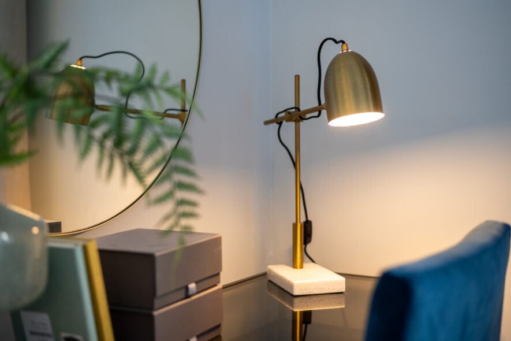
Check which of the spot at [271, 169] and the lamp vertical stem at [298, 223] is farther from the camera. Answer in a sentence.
Comparing the lamp vertical stem at [298, 223] and the spot at [271, 169], the more distant object is the spot at [271, 169].
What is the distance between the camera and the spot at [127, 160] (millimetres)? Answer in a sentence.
Along the camera's viewing axis, the spot at [127, 160] is 906 mm out.
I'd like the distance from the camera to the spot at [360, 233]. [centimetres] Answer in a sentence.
Looking through the camera, the spot at [360, 233] is about 171.6 cm away.
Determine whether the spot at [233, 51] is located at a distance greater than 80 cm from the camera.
Yep.
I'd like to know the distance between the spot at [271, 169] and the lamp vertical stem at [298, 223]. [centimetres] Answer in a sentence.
Taking depth into account, the spot at [271, 169] and the lamp vertical stem at [298, 223] are 34.3 cm apart.
